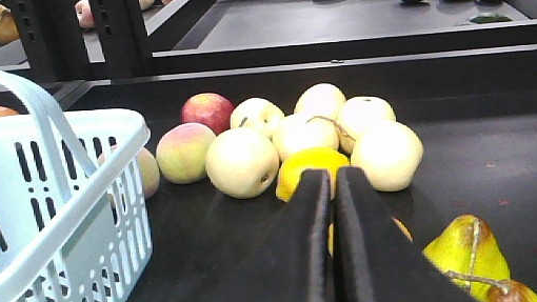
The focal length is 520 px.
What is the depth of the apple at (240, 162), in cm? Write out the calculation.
Physical size ≈ 8.2 cm
Opposite edges: (216, 187), (267, 137)
Apparent size = √((267 − 216)² + (187 − 137)²) = 71 px
Distance = focal length × physical size / apparent size = 520 × 8.2 / 71 = 60.1 cm
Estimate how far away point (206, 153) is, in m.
0.620
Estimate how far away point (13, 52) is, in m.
1.231
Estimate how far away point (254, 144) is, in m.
0.611
